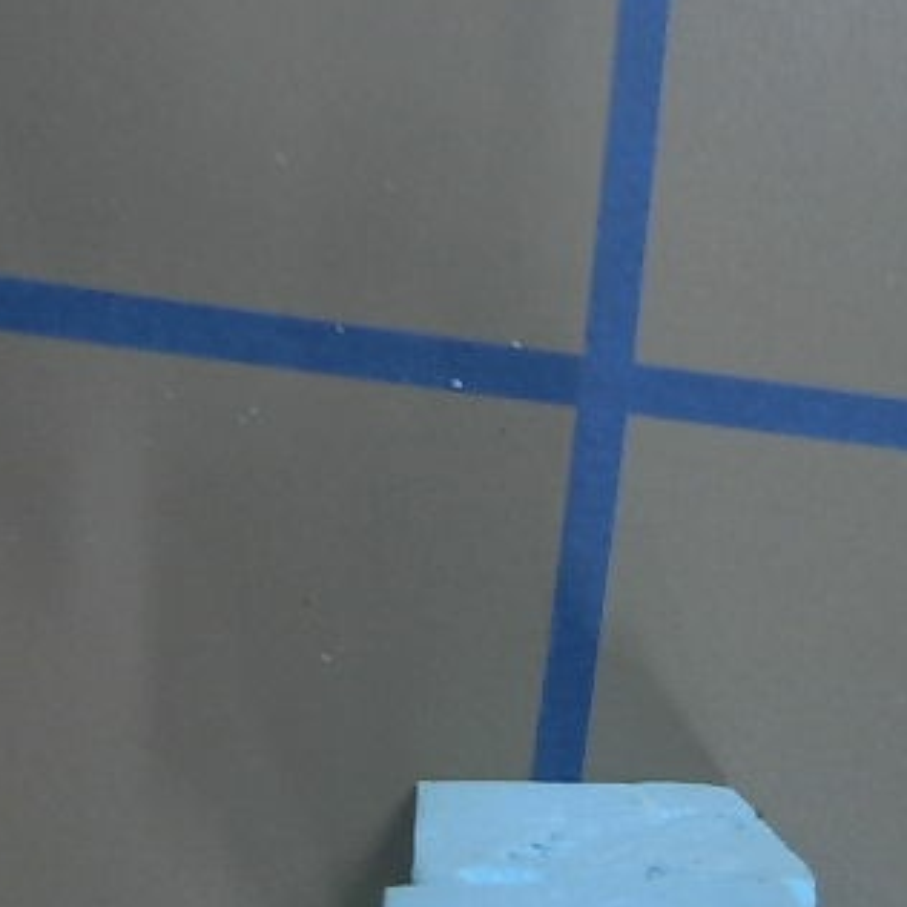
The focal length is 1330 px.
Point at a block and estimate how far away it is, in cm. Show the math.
Position in the image: (483, 830)
Endpoints: (418, 821), (793, 854)
Span in pixels = √((793 - 418)² + (854 - 821)²) = 376 px
True span ≈ 6.4 cm
Depth = focal length × true span / span in pixels = 1330 × 6.4 / 376 = 22.6 cm
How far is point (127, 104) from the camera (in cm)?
24.7
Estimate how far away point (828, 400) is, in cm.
26.5
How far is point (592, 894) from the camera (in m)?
0.19
